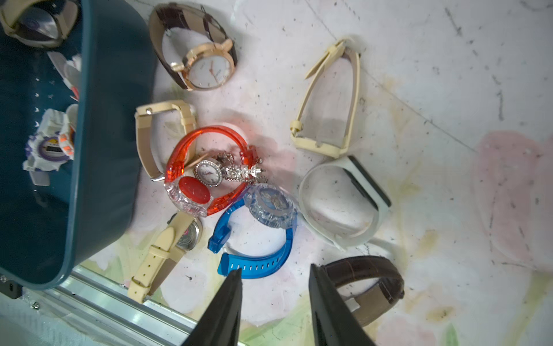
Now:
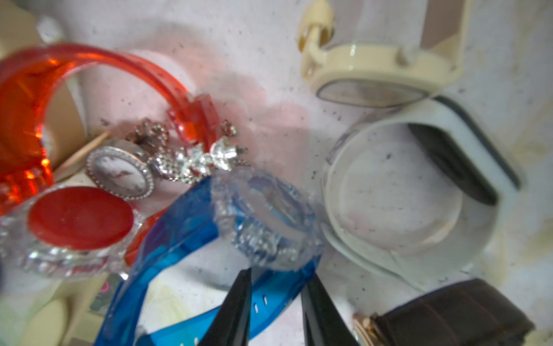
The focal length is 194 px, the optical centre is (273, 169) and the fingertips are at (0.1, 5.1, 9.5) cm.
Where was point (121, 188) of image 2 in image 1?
[205, 180]
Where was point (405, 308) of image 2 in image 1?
[337, 262]
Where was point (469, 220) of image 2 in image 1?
[374, 220]
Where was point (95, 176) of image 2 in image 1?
[197, 173]
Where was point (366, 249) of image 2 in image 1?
[320, 228]
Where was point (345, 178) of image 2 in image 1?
[313, 190]
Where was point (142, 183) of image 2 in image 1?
[216, 179]
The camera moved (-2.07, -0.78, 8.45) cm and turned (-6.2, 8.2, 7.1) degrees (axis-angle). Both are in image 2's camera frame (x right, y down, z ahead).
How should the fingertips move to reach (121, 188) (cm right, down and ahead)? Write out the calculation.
Same point in image 1: (205, 180)
Lens distortion: small
With the camera's turn undone = (205, 180) rotated by (6.2, -8.2, -7.1) degrees = (173, 170)
Parallax in x = 173 − 121 = 52 px
Pixels from centre = 173 − 273 = -100 px
Depth = (focal length × move right − pixels from centre × move ahead) ÷ parallax = (194 × (-2.07) − (-100) × 8.45) ÷ 52 = (-401.58 − (-845)) ÷ 52 = 443.42 ÷ 52 = 8.5 cm
Right of the camera = (x − centre x) × depth ÷ focal length = (121 − 273) × 8.5 ÷ 194 = -6.7 cm
Down from the camera = (y − centre y) × depth ÷ focal length = (188 − 169) × 8.5 ÷ 194 = 0.8 cm
Offset = (right, down, depth) − fingertips = (-6.7, 0.8, 8.5) − (0.1, 5.1, 9.5) = (-6.8, -4.3, -1.0) cm
Would the fingertips close on that exact spot? no
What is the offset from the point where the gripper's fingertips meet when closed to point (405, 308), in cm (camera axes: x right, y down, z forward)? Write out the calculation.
Same point in image 1: (337, 262)
Lens distortion: small
With the camera's turn undone = (337, 262) rotated by (6.2, -8.2, -7.1) degrees = (314, 228)
Parallax in x = 314 − 405 = -91 px
Pixels from centre = 314 − 273 = 41 px
Depth = (focal length × move right − pixels from centre × move ahead) ÷ parallax = (194 × (-2.07) − 41 × 8.45) ÷ (-91) = (-401.58 − 346.45) ÷ (-91) = -748.03 ÷ (-91) = 8.2 cm
Right of the camera ≈ 5.6 cm
Down from the camera ≈ 5.5 cm
Offset = (right, down, depth) − fingertips = (5.6, 5.5, 8.2) − (0.1, 5.1, 9.5) = (5.5, 0.4, -1.3) cm
Would the fingertips close on that exact spot? no
